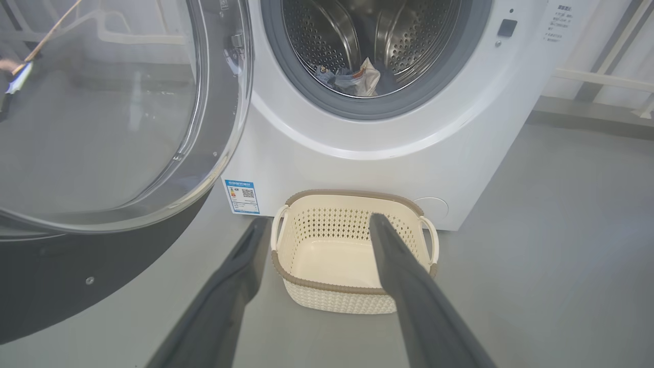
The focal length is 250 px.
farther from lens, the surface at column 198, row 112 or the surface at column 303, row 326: surface at column 303, row 326
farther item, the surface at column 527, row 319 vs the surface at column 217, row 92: surface at column 527, row 319
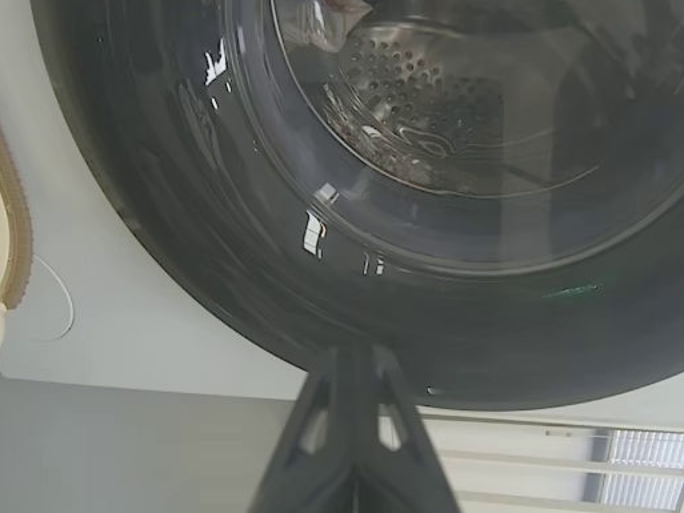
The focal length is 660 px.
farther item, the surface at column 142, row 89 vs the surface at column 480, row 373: surface at column 480, row 373
